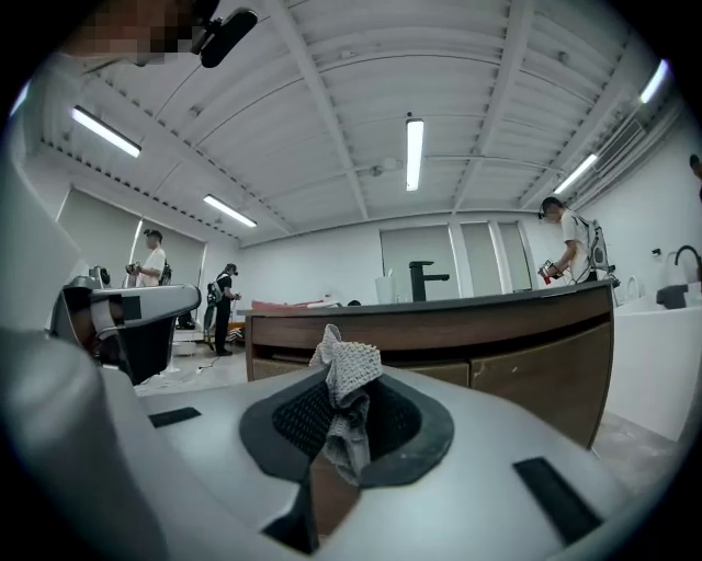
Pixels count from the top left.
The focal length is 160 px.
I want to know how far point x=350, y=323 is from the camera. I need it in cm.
23.5 cm.

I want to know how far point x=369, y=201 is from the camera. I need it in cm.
309.2 cm.

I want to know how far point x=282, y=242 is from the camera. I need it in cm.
402.1 cm.

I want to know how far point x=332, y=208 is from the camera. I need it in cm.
329.4 cm.

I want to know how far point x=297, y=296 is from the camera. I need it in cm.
366.4 cm.

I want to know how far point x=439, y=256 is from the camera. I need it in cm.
319.9 cm.

